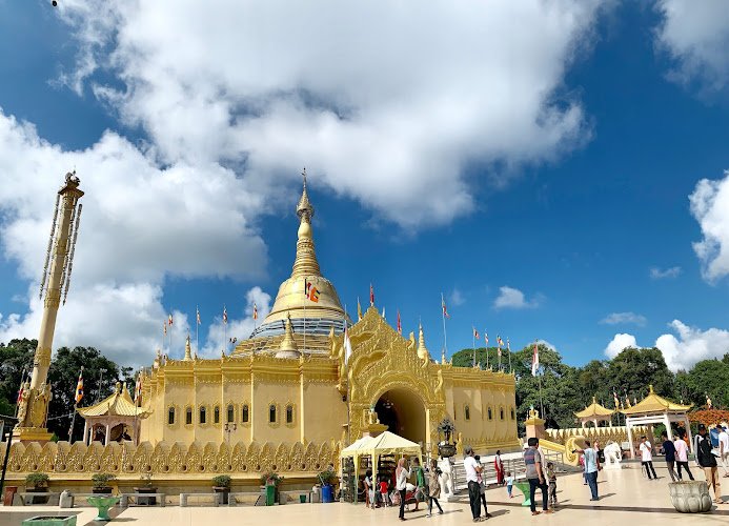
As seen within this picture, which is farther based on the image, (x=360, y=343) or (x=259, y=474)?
(x=360, y=343)

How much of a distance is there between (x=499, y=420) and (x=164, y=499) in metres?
24.0

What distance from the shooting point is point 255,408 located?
31.7 metres

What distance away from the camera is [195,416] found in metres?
32.1

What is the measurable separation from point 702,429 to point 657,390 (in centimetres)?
6339

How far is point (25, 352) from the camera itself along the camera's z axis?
60.8m

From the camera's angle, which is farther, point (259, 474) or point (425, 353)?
point (425, 353)

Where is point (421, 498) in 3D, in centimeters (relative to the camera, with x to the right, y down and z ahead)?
(190, 788, 1928)

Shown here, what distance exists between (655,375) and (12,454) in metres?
71.8

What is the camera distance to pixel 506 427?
41.3m

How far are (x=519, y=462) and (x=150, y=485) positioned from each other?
1787cm

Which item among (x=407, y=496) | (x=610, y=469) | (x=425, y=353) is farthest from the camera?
(x=425, y=353)

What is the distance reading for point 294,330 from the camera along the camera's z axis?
4250cm

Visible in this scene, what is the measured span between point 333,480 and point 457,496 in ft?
24.6

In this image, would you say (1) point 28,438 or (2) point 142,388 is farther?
(2) point 142,388

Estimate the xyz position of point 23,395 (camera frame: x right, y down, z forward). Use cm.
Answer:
(-1700, 659, 2869)

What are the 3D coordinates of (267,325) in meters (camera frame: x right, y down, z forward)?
(-7.57, 4.89, 44.97)

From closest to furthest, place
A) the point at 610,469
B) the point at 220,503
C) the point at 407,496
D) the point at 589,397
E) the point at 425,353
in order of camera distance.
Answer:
the point at 407,496 → the point at 220,503 → the point at 610,469 → the point at 425,353 → the point at 589,397

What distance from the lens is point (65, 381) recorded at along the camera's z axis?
62500 mm

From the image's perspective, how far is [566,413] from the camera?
7194 centimetres

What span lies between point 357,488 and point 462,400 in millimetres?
16589

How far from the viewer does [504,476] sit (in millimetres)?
25422

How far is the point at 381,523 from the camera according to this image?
1630cm
